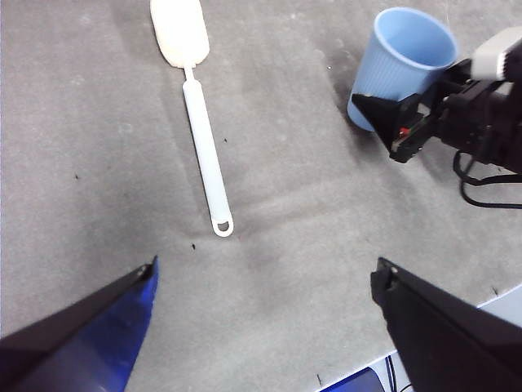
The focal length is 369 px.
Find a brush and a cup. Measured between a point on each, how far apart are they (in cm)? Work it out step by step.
Brush: at (204, 146), depth ≈ 36.4 cm
Cup: at (400, 61), depth ≈ 34.1 cm
Offset in the image plane ≈ 19.8 cm
Depth offset = 36.4 - 34.1 = 2.3 cm
Total distance = sqrt(offset in the image plane^2 + depth offset^2) = sqrt(19.8^2 + 2.3^2) = 19.9 cm
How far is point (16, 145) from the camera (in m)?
0.340
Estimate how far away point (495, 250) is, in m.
0.419
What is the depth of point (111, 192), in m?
0.342
